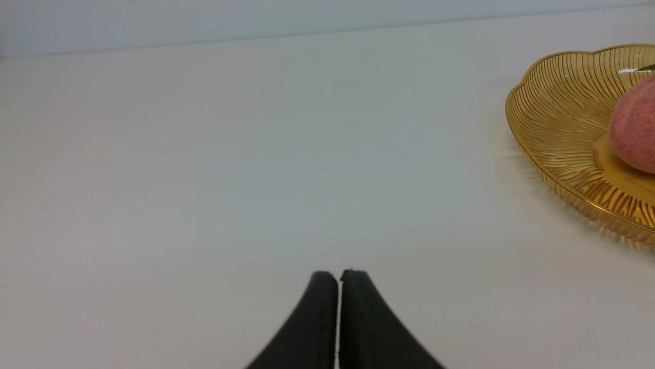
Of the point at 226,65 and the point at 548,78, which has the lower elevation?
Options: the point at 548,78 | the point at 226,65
the point at 226,65
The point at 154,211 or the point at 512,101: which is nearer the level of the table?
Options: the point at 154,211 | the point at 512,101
the point at 154,211
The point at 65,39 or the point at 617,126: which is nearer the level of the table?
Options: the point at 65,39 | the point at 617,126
the point at 65,39
